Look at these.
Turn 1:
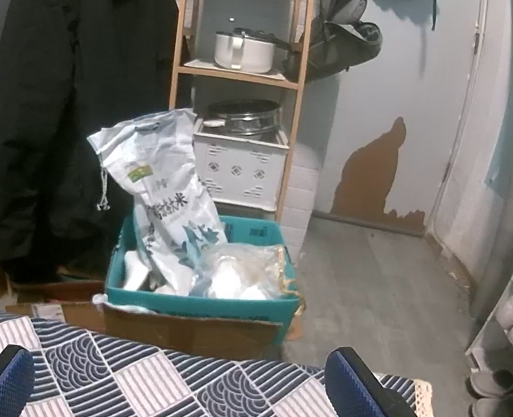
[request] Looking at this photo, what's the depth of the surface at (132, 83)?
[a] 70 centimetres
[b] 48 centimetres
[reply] a
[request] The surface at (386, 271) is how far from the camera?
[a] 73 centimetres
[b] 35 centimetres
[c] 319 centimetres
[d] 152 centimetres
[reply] d
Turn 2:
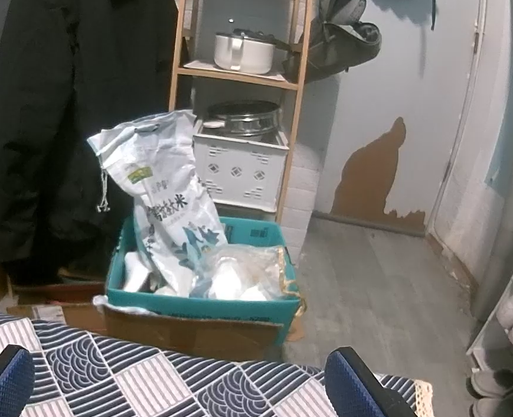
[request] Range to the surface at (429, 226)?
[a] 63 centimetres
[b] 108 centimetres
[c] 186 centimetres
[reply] c
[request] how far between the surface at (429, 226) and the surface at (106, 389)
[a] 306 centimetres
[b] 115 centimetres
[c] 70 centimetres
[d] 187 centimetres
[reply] d
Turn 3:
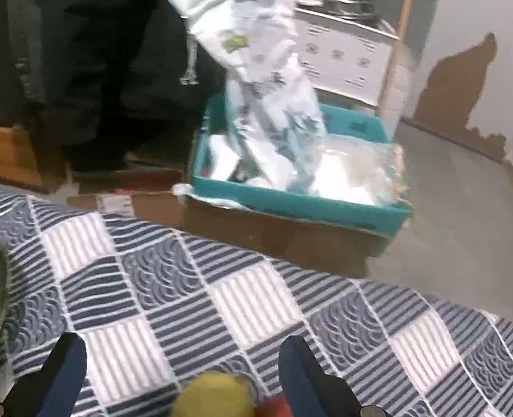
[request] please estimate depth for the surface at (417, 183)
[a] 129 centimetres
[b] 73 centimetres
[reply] a
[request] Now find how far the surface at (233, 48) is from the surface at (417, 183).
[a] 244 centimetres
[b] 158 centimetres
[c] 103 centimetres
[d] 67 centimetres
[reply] c
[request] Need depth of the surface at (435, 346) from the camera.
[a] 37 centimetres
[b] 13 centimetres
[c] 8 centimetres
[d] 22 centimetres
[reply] a
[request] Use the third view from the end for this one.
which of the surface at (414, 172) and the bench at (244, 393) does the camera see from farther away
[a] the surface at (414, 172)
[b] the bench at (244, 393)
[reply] a
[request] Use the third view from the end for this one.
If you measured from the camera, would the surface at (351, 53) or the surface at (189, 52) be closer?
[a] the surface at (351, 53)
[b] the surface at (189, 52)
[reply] a
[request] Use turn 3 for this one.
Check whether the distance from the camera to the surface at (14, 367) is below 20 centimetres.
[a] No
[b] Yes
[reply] a
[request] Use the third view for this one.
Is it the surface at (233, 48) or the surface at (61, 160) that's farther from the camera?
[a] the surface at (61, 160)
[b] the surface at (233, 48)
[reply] a
